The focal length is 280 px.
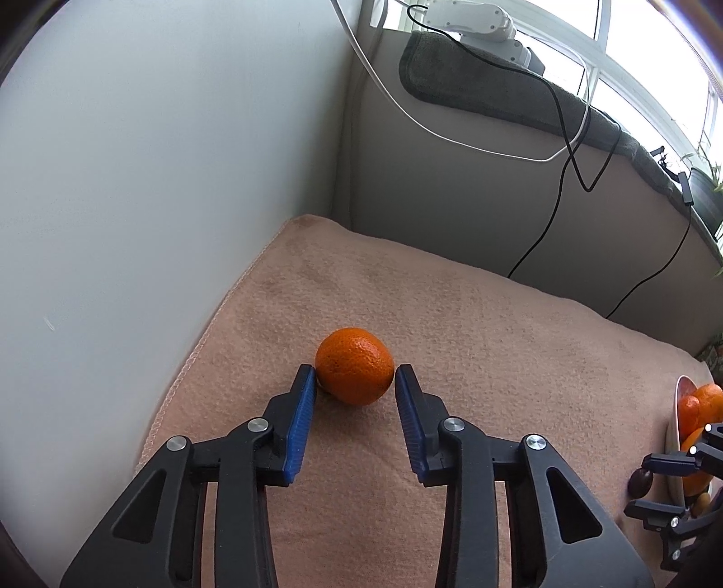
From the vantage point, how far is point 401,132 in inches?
10.64

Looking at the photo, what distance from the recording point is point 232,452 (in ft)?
0.211

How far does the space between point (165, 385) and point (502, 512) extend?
174 mm

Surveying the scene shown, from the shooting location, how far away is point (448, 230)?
33.6 centimetres

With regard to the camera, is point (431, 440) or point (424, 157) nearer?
point (431, 440)

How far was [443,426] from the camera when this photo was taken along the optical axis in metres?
0.076

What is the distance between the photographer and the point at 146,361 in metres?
0.089

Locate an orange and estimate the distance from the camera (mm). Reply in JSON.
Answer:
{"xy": [354, 367], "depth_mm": 111}

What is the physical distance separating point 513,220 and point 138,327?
37.0cm

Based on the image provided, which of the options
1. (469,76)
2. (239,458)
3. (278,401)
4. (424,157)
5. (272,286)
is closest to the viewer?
(239,458)

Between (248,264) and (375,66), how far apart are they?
254mm

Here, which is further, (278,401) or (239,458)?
(278,401)

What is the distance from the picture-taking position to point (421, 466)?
68 mm

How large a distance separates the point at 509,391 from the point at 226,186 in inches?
7.47

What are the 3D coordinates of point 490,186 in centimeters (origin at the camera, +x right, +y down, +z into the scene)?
(15.8, -13.5, 28.1)

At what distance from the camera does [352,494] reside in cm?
9.7

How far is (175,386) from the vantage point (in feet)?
0.344

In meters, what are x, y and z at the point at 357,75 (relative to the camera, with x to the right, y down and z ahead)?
(0.001, -0.250, 0.233)
